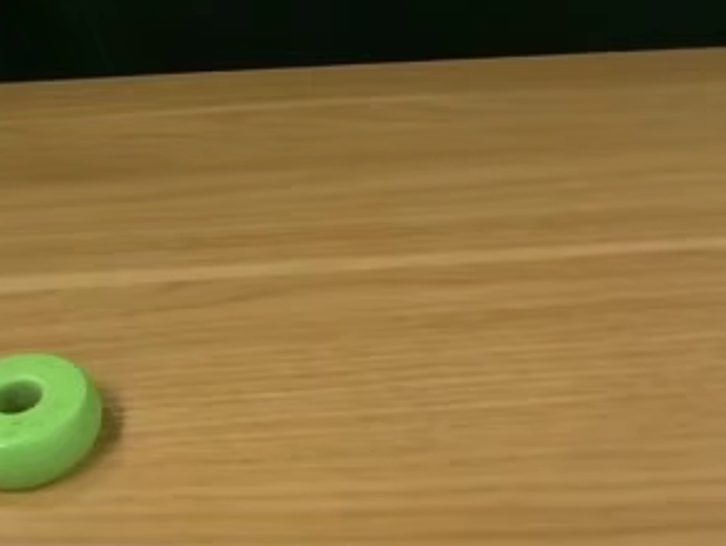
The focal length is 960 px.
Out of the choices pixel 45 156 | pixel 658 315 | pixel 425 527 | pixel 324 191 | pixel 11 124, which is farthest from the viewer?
pixel 11 124

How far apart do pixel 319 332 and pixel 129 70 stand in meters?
0.416

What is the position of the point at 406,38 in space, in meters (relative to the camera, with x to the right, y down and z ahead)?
(0.032, -0.179, 0.723)

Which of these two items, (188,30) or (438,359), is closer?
(438,359)

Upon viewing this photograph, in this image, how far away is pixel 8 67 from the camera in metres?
0.714

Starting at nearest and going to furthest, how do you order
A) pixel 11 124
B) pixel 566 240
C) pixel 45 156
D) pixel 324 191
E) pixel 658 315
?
pixel 658 315 → pixel 566 240 → pixel 324 191 → pixel 45 156 → pixel 11 124

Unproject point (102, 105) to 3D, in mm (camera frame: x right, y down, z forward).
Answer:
(-158, -102, 567)

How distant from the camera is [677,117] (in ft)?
1.813

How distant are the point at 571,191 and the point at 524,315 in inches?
4.33

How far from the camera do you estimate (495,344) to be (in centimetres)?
38.1

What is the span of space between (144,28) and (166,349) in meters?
0.404

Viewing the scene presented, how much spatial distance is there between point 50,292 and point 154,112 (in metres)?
0.187

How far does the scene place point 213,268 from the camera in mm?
422

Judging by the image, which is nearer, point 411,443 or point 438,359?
point 411,443

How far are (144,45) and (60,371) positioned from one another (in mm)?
438

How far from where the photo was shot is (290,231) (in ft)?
1.474

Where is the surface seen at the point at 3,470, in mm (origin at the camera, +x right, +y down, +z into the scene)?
(-116, 64, 305)

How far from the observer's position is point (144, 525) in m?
0.304

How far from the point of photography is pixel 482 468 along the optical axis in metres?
0.327

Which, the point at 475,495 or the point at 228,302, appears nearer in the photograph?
the point at 475,495

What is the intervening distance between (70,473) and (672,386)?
21.5 centimetres

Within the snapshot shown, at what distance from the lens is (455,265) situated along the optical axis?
42.6 centimetres

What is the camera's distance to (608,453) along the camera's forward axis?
0.333m
